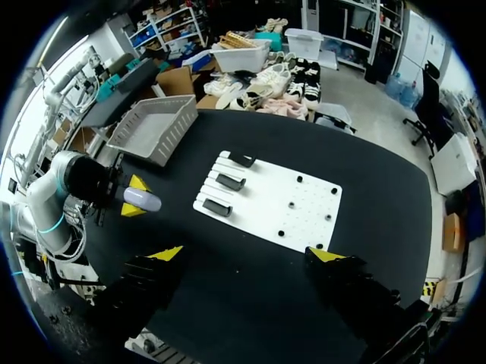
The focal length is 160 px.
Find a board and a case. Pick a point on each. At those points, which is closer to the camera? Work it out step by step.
Board: pixel (262, 200), depth ≈ 32.6 cm
Case: pixel (142, 200), depth ≈ 17.0 cm
Comparison: 17.0 < 32.6
Answer: case
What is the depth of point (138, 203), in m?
0.171
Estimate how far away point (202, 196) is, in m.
0.352
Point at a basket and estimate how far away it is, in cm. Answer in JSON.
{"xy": [153, 129], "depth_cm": 50.8}
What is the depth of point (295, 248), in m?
0.280
